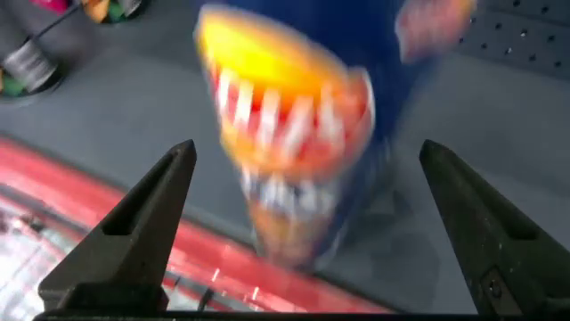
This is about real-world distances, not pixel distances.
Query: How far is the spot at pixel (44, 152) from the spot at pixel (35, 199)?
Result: approx. 0.040 m
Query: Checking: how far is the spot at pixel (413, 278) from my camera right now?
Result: approx. 0.207 m
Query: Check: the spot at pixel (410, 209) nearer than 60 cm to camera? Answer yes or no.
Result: yes
